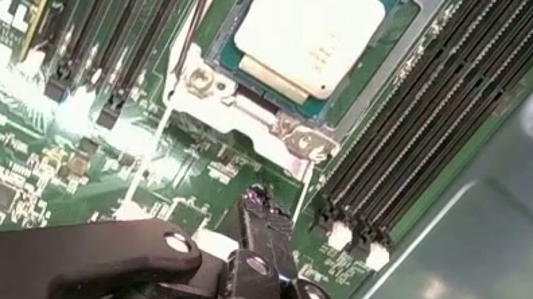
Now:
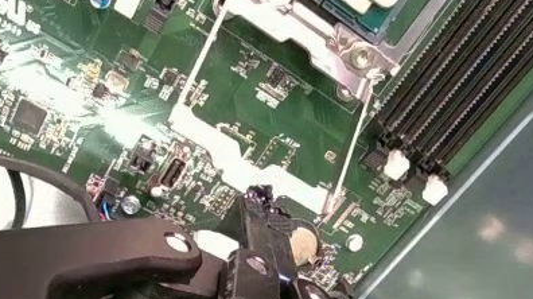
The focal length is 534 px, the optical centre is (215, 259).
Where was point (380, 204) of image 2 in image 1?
[331, 264]
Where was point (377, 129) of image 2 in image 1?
[321, 204]
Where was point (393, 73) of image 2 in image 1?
[334, 154]
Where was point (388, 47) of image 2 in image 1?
[328, 130]
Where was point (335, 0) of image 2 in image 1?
[275, 93]
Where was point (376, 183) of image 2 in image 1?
[325, 247]
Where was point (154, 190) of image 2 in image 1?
hidden
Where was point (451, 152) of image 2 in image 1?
[394, 220]
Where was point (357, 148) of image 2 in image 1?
[306, 217]
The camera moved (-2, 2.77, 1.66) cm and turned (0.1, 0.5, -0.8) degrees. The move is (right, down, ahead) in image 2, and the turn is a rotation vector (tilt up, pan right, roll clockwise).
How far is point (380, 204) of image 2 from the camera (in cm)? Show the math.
Same point in image 1: (331, 264)
Lens distortion: small
Corrected for the turn = (331, 264) rotated by (-0.1, -0.5, 0.8) degrees = (326, 267)
Shift in y = 267 - 204 = 63 px
Pixels from centre = 267 - 259 = 8 px
Depth = (focal length * move down - pixels from centre * move ahead) / shift = (534 * 2.77 - 8 * 1.66) / 63 = (1479.18 - 13.28) / 63 = 1465.9 / 63 = 23.3 cm
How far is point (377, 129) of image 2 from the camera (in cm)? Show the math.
Same point in image 1: (321, 204)
Lens distortion: small
Corrected for the turn = (321, 204) rotated by (-0.1, -0.5, 0.8) degrees = (317, 206)
Shift in y = 206 - 129 = 77 px
Pixels from centre = 206 - 259 = -53 px
Depth = (focal length * move down - pixels from centre * move ahead) / shift = (534 * 2.77 - (-53) * 1.66) / 77 = (1479.18 - (-87.98)) / 77 = 1567.16 / 77 = 20.4 cm
